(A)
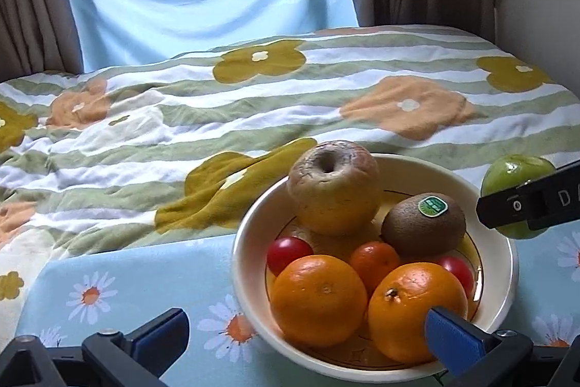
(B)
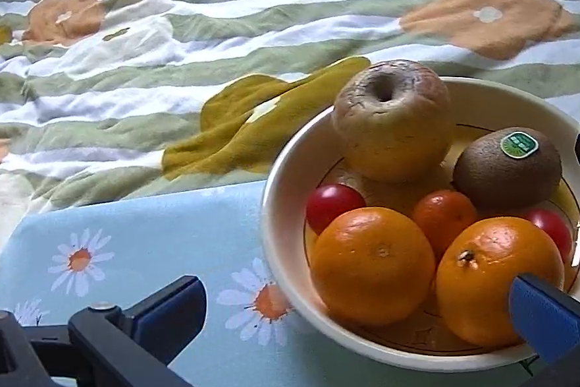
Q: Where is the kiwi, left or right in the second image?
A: right
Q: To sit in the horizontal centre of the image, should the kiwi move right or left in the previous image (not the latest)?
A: left
